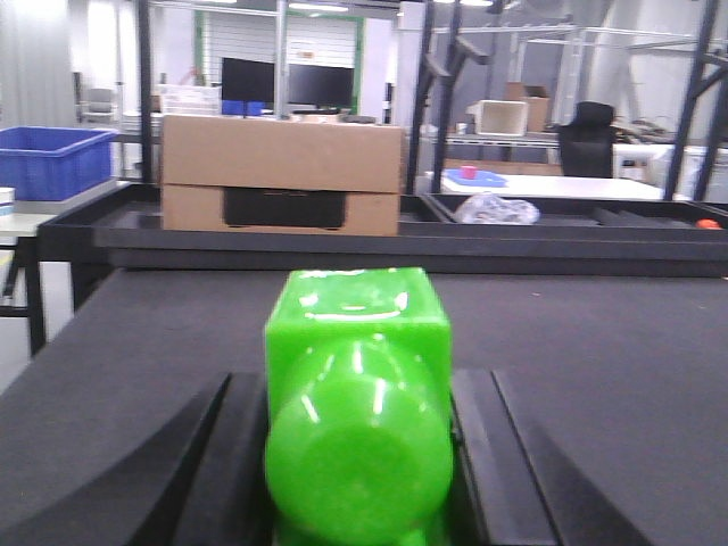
Find out if the white table at column 570, row 185 is farther than 50 inches from the camera
Answer yes or no. yes
Would the green block at column 354, row 444 be more than 5 inches from the camera in this shot? Answer yes or no. no
Measure the straight-line distance from the white table at column 570, row 185 to the blue bin at column 52, row 165. about 82.3 inches
Depth of the crumpled plastic bag at column 495, row 209 from the viewer? about 74.3 inches
Estimate the distance from the camera to the blue bin at column 52, row 165. about 60.3 inches
Checking: how far is the black trough at column 590, row 232 from my camera right now? about 56.8 inches
Looking at this photo, what's the depth of the cardboard box at column 281, row 152? about 41.7 inches
